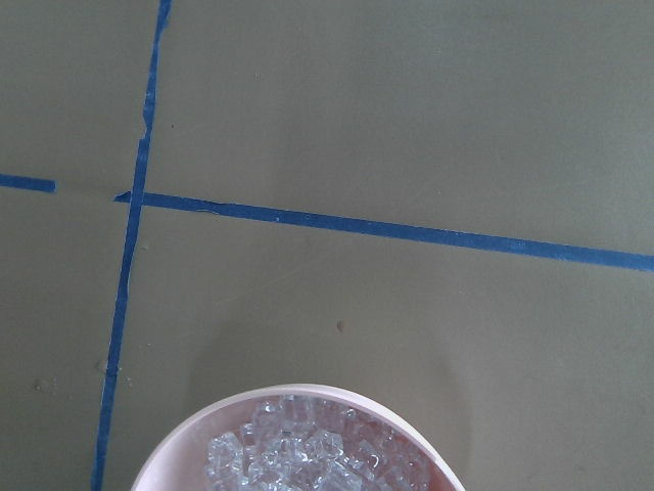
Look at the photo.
> camera to the surface at column 349, row 170 distance pls
around 340 millimetres
> The surface at column 386, row 124 — depth?
around 336 millimetres
> Along the viewing direction, how far away is the surface at column 298, row 346?
around 343 millimetres
> Is the separation between the surface at column 495, row 144 and the camera under 100 millimetres?
no
> Along the viewing direction, how far away is the surface at column 204, row 185?
around 357 millimetres
